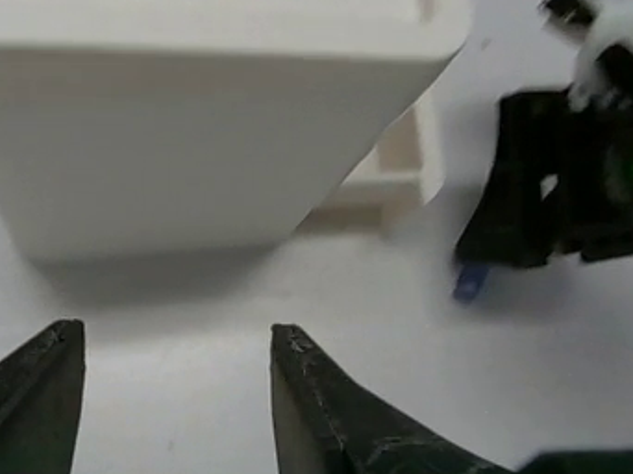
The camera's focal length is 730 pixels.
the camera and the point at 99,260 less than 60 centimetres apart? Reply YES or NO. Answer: YES
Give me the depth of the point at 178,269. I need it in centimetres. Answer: about 46.5 centimetres
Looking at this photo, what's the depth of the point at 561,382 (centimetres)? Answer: about 51.4 centimetres
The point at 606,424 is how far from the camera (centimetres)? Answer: about 51.5 centimetres
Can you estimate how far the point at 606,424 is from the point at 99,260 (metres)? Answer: about 0.354 metres
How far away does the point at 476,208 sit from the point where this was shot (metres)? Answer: about 0.480 metres
